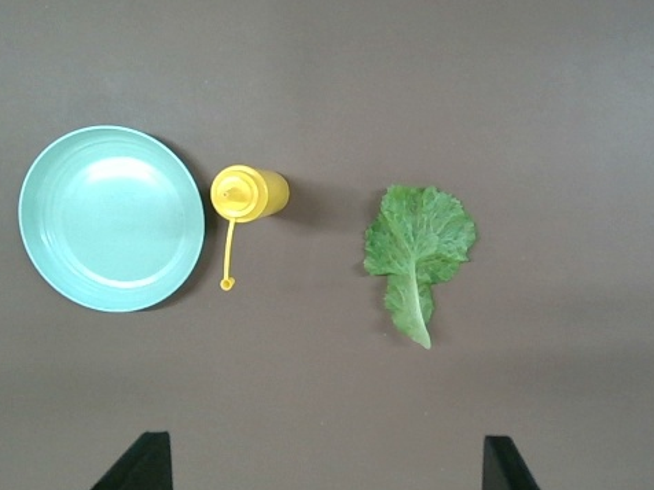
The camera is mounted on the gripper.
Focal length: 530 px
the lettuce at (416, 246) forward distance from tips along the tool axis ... 0.407 m
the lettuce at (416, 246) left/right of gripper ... right
